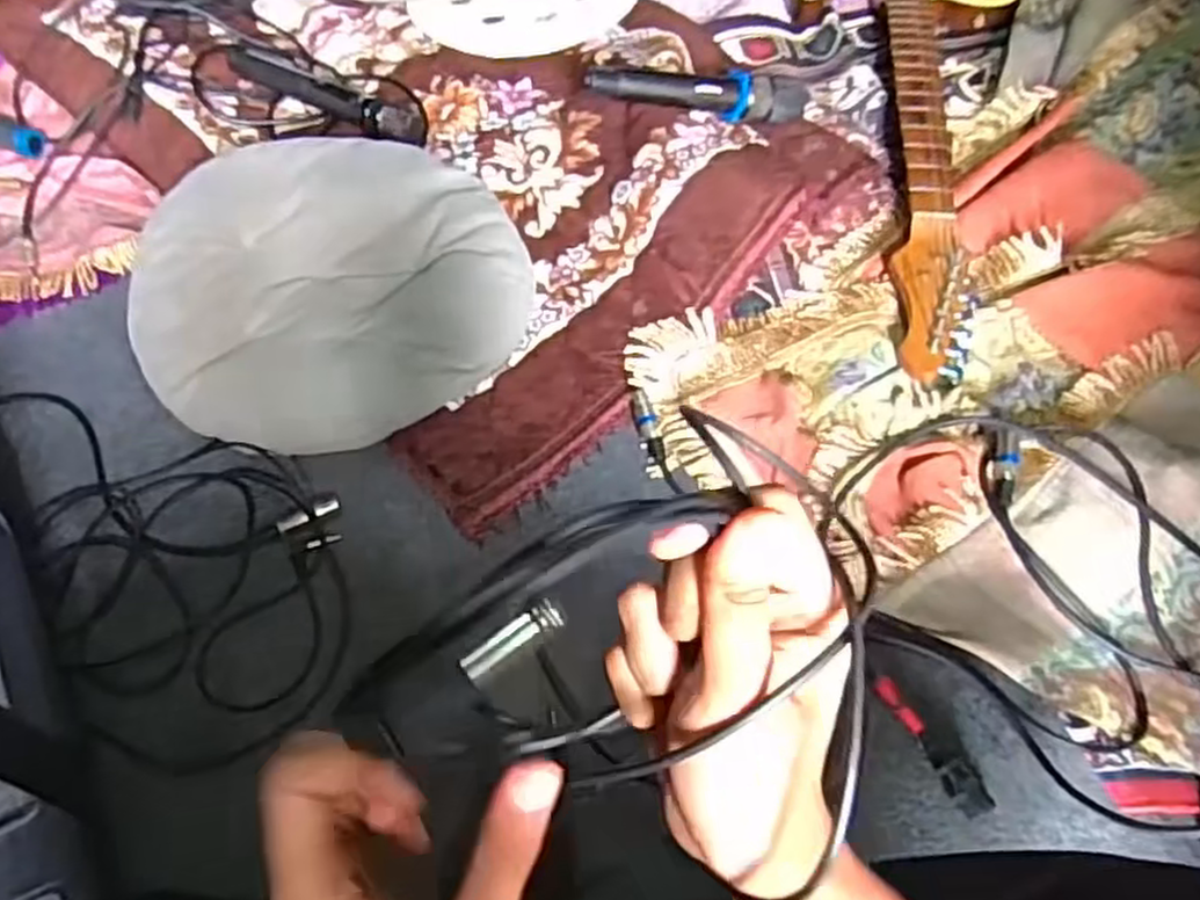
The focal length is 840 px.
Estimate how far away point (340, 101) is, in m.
0.938
